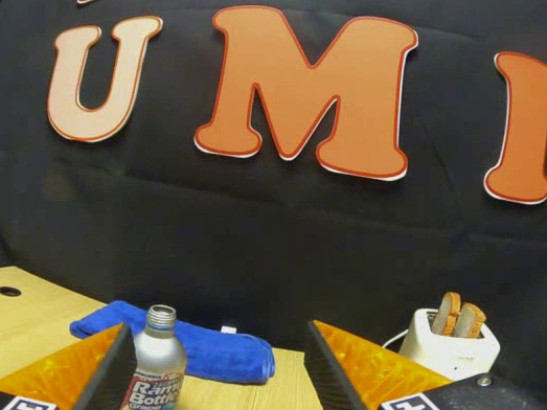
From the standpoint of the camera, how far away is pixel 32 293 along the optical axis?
509 mm

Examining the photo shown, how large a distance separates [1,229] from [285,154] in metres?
0.667

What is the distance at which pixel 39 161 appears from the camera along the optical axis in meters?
0.573

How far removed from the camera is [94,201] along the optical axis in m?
0.561

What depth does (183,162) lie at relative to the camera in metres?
0.523

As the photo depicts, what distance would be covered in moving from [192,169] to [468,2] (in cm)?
60.8

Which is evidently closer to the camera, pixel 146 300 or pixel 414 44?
pixel 414 44

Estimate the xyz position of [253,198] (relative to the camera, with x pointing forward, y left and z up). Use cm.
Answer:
(51.3, 3.0, 1.2)

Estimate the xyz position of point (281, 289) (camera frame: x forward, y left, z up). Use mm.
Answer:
(528, -17, -154)

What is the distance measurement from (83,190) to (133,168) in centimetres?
12.9

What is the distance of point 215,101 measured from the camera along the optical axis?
50.4 cm

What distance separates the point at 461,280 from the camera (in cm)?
47.5

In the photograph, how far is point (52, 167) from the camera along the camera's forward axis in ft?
1.870

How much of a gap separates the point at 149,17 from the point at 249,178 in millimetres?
410

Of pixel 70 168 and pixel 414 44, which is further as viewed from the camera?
pixel 70 168

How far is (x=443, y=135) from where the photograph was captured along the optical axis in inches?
17.84

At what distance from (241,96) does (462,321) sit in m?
0.511

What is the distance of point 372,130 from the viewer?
46.8cm

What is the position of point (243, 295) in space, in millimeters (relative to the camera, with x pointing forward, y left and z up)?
(538, 46, -171)

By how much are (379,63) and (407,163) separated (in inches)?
6.99

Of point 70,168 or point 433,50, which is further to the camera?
point 70,168
